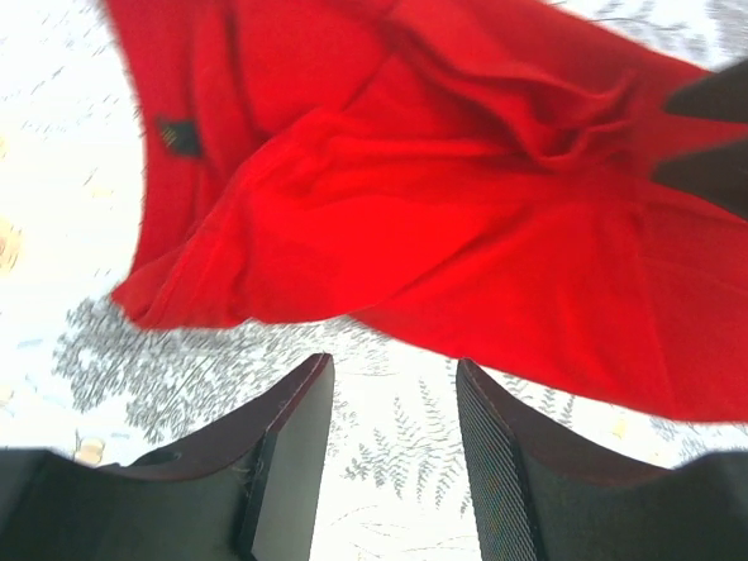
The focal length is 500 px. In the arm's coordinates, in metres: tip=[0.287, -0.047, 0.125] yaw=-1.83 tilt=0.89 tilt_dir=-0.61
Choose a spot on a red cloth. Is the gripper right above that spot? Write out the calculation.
Red cloth: pixel (423, 167)
Spot straight below the gripper: (309, 332)
Error right in the picture ≈ 0.056 m
Error up in the picture ≈ 0.083 m
Picture right, in the arm's axes = (cos(yaw), sin(yaw)) = (cos(-1.83), sin(-1.83)) = (-0.256, -0.967)
Picture up, in the arm's axes = (-sin(yaw), cos(yaw)) = (0.967, -0.256)
Move = error right * picture right + error up * picture up = 0.056 * (-0.256, -0.967) + 0.083 * (0.967, -0.256) = (0.066, -0.075) m
Goal = tip + move = (0.287, -0.047) + (0.066, -0.075) = (0.353, -0.122) m
Length of the move = sqrt(0.066^2 + (-0.075)^2) = 0.100 m
Lined up (within 0.02 m)? 0.100 >= 0.02, so no
